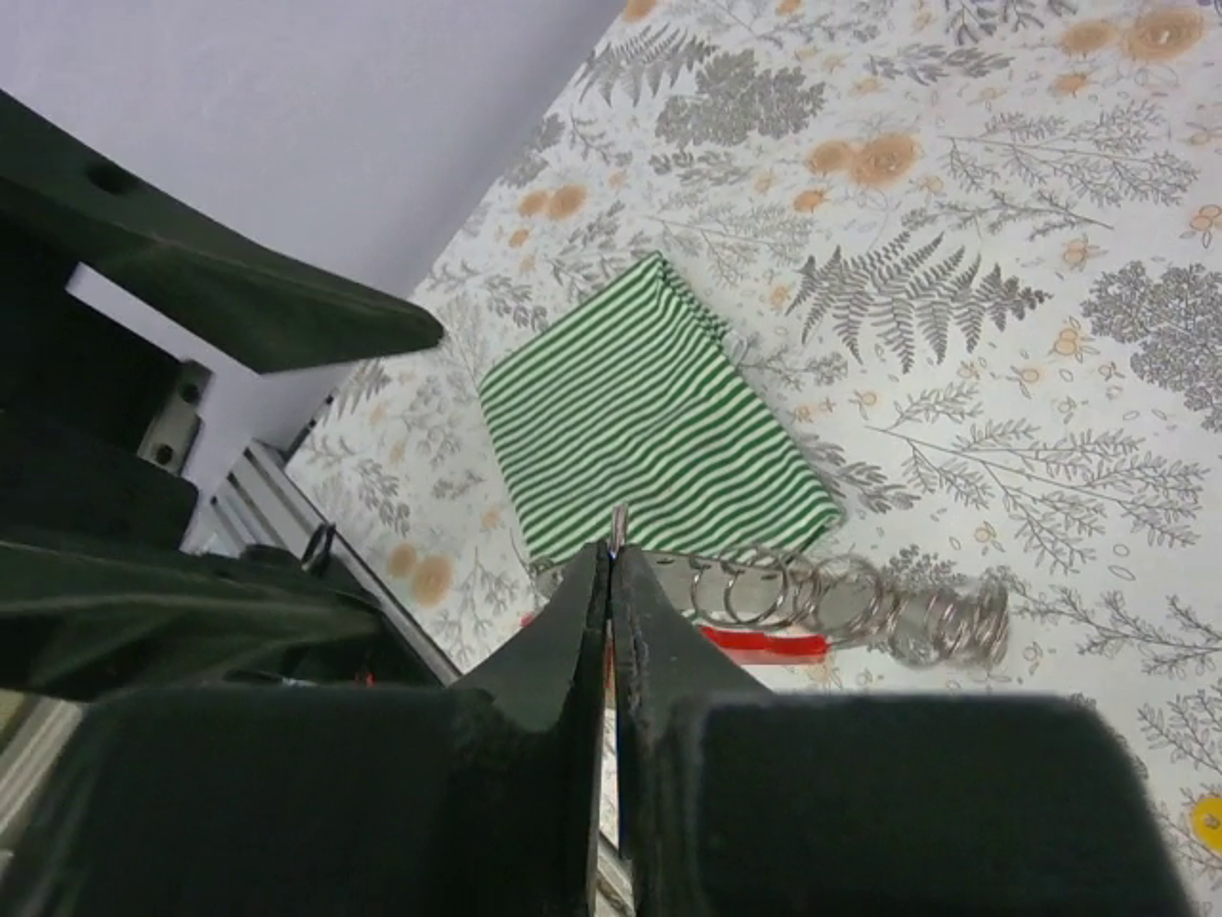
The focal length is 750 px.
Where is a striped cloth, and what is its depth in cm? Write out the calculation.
Position in the image: (625, 405)
Edge pixels: (522, 526), (749, 388)
Size in the image = √((749 - 522)² + (526 - 388)²) = 266 px
True size ≈ 18.8 cm
Depth = focal length · true size / size in the image = 750 · 18.8 / 266 = 53.0 cm
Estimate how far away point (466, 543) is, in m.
0.572
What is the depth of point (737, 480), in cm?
46.9
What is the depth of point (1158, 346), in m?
0.389
